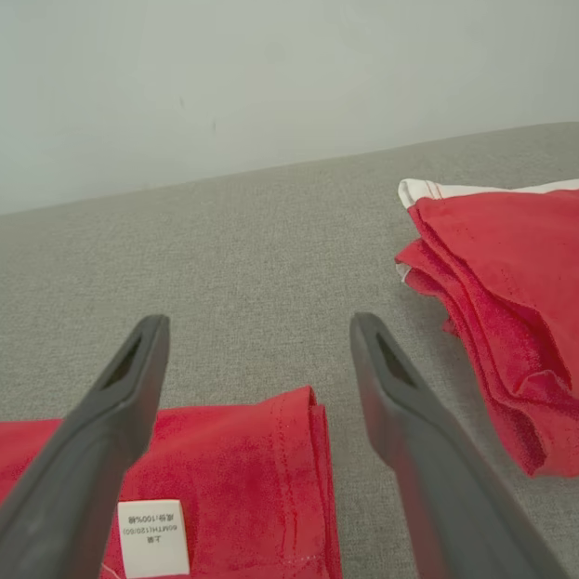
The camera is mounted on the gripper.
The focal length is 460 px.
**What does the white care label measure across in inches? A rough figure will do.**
1 inch, roughly.

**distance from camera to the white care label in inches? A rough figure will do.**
Roughly 7 inches from the viewpoint.

